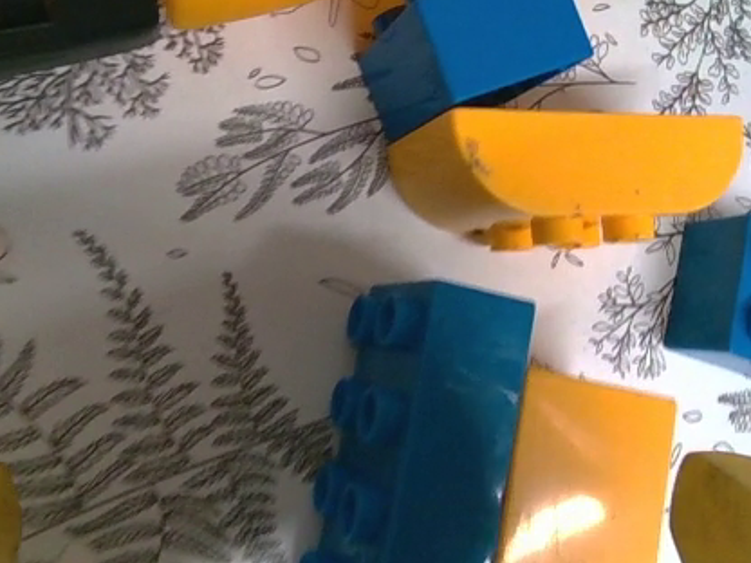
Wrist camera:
**Question:** Using the long blue brick @ (425, 466) as the anchor, say whether the curved yellow-orange brick @ (569, 166) is right or left of it in the image. Format: JSON
**Answer:** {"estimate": "right"}

**Question:** Approaching the curved yellow-orange brick @ (569, 166): gripper up or down in frame? Format: JSON
**Answer:** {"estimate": "up"}

**Question:** fingertips past the curved yellow-orange brick @ (569, 166) after moving the gripper 3cm forward? Format: JSON
**Answer:** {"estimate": false}

**Question:** To be placed on the curved yellow-orange brick @ (569, 166), does the long blue brick @ (425, 466) have to go down or up in the frame? Format: JSON
**Answer:** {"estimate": "up"}

